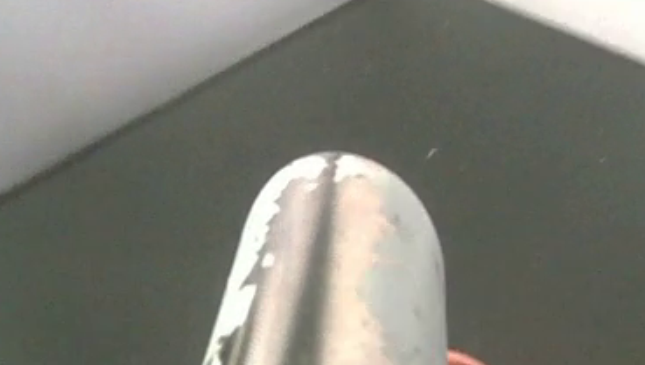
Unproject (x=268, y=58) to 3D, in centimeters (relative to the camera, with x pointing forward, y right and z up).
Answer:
(65.5, -4.7, 10.6)

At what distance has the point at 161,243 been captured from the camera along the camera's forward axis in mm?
495

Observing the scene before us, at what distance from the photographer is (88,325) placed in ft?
1.475

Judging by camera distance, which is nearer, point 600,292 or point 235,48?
point 600,292

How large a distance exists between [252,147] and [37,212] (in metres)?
0.159

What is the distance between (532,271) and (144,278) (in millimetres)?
239

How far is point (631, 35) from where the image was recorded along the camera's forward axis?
2.023 feet

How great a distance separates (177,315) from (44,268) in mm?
104

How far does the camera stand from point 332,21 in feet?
2.262

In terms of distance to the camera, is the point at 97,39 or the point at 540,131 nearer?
the point at 540,131

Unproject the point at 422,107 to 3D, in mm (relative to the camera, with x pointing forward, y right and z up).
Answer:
(585, 76, 57)

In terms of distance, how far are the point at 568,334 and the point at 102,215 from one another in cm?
31.3

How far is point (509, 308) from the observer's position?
1.424 ft

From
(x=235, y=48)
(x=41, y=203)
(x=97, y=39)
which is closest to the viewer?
(x=41, y=203)

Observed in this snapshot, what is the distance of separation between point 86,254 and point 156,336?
90 mm

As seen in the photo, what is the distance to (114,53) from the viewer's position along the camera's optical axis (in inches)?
24.20

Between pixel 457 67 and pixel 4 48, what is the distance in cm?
34.9

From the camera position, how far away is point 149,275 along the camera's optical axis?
18.77 inches

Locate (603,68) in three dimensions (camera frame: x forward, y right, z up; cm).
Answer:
(60.2, 22.3, 9.0)

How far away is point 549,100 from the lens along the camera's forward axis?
1.893ft

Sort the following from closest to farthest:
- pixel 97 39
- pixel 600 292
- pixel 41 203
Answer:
1. pixel 600 292
2. pixel 41 203
3. pixel 97 39

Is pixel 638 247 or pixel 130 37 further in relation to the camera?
pixel 130 37

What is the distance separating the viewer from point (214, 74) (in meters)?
0.701
